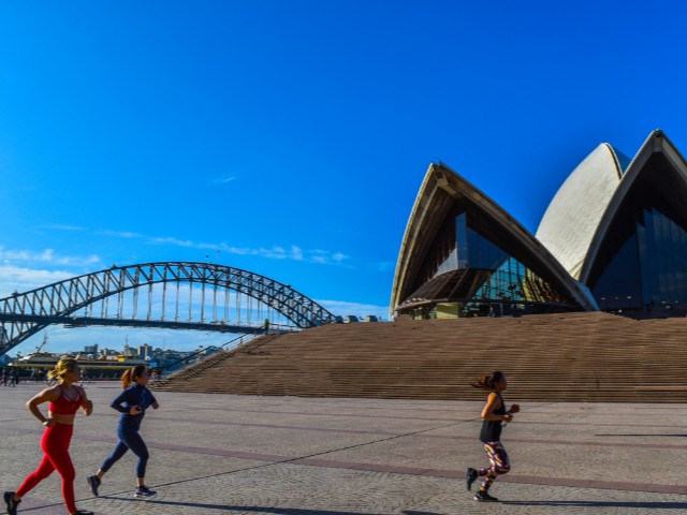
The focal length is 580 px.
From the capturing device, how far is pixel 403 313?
5034 cm

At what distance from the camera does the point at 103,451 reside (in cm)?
904

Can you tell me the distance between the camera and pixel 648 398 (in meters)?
17.5

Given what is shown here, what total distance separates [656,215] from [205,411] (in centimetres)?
4330

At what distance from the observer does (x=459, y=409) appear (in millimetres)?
16141

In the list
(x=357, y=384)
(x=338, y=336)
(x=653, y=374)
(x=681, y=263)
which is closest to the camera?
(x=653, y=374)

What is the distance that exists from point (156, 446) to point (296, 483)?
395 centimetres

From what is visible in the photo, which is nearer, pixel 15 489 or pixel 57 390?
pixel 57 390

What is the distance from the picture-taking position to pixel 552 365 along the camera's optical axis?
20.7 metres

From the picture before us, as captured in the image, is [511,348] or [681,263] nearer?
[511,348]

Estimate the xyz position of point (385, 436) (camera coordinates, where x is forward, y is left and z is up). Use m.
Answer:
(10.48, -0.77, -3.25)

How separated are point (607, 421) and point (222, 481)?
30.8ft

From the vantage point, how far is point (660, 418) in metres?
12.8

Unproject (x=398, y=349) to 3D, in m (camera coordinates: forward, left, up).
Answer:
(25.95, -2.49, -4.14)

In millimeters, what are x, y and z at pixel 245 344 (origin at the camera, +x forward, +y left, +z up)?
(34375, 5868, -5227)

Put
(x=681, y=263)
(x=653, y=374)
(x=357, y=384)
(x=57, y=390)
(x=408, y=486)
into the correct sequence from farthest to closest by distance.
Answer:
1. (x=681, y=263)
2. (x=357, y=384)
3. (x=653, y=374)
4. (x=408, y=486)
5. (x=57, y=390)

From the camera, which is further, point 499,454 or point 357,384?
point 357,384

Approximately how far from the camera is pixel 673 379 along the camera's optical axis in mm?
18188

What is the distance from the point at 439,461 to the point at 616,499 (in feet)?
8.69

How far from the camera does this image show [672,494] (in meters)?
5.75

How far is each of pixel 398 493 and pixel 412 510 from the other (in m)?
0.73

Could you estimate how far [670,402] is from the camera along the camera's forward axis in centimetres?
1709

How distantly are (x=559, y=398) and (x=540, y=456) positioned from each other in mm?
11341
